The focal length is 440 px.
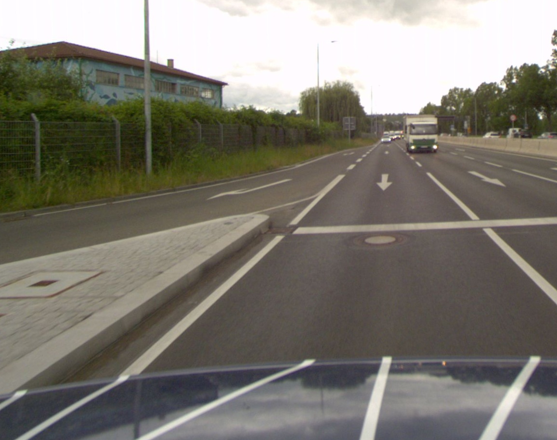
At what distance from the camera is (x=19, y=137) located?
13.3m

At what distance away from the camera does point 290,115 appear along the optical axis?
130 ft

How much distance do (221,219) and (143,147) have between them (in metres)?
8.09

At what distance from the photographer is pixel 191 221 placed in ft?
33.2

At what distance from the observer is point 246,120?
2614 cm

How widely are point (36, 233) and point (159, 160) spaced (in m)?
7.98

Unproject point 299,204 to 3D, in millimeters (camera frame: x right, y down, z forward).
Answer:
(612, -416, 11357)

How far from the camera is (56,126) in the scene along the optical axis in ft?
45.7

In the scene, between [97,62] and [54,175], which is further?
[97,62]

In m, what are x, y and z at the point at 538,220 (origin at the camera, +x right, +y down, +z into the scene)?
(5.44, 0.10, 8.34)

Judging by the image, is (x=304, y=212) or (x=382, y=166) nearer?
(x=304, y=212)

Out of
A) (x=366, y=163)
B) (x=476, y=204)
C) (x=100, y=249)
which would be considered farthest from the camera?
(x=366, y=163)

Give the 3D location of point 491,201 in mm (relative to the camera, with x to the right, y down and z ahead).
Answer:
(5775, -384, 11023)

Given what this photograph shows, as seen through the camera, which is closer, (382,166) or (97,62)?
(382,166)

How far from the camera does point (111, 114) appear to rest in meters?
15.7

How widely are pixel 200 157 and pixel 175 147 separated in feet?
3.76

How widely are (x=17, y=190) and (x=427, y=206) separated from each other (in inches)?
388

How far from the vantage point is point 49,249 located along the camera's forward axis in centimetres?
872

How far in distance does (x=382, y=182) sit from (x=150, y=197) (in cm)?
708

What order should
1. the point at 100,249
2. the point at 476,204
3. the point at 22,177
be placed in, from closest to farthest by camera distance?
the point at 100,249 → the point at 476,204 → the point at 22,177

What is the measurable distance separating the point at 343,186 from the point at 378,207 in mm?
4388

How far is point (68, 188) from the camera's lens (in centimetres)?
1316

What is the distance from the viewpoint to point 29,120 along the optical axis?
13.5 meters
